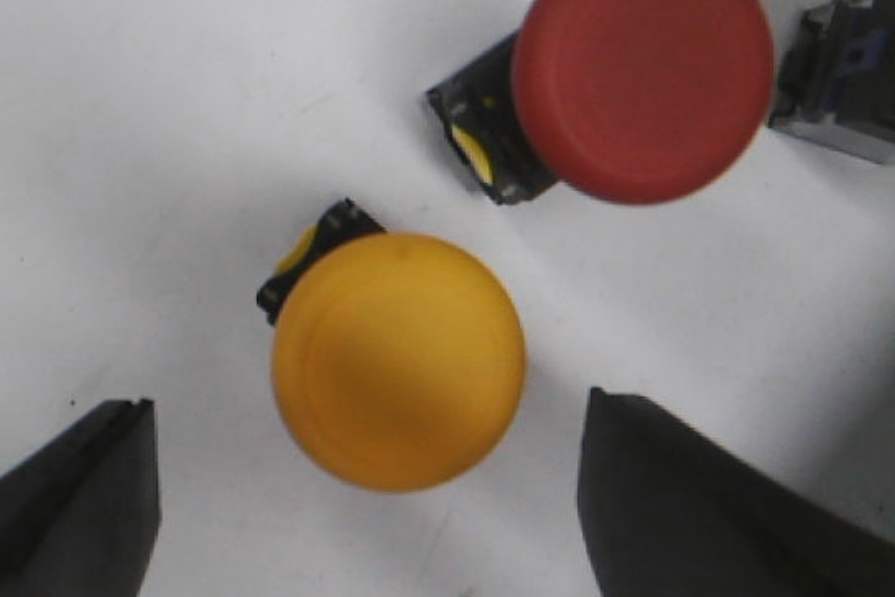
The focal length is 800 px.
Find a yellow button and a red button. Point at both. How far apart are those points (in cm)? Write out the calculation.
Yellow button: pixel (398, 360), depth ≈ 11.8 cm
Red button: pixel (642, 63), depth ≈ 11.8 cm
Difference across the image ≈ 5.6 cm
Depth difference = 11.8 − 11.8 = 0.0 cm
Total distance = √(difference across the image² + depth difference²) = √(5.6² + 0.0²) = 5.6 cm
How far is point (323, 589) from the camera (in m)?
0.202
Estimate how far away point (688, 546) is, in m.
0.090
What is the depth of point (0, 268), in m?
0.186
